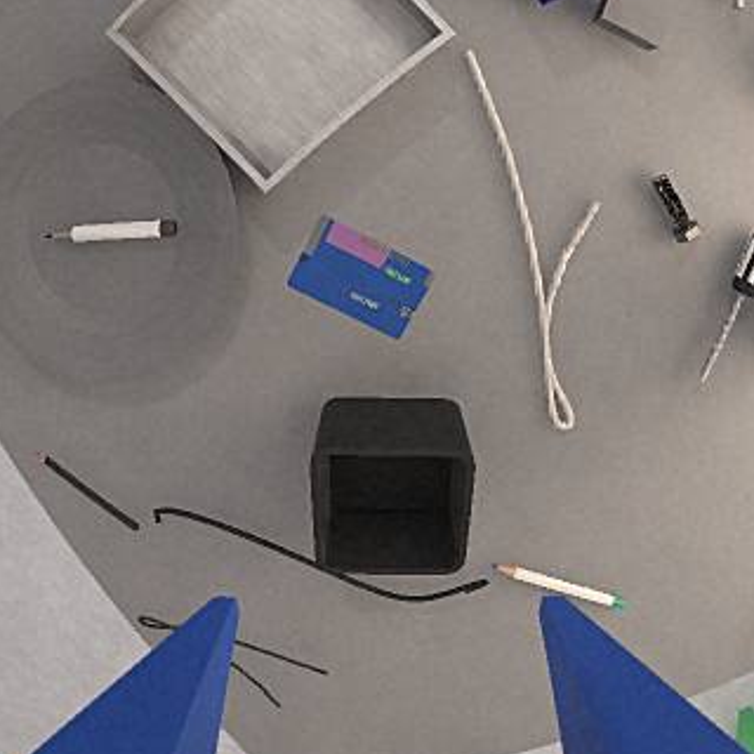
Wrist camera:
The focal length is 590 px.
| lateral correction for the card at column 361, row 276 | Left by 18 mm. |
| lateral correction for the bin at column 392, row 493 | Right by 2 mm. |
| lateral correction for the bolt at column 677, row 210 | Right by 194 mm. |
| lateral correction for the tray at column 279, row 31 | Left by 68 mm. |
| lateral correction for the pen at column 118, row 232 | Left by 180 mm. |
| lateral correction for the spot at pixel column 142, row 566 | Left by 225 mm. |
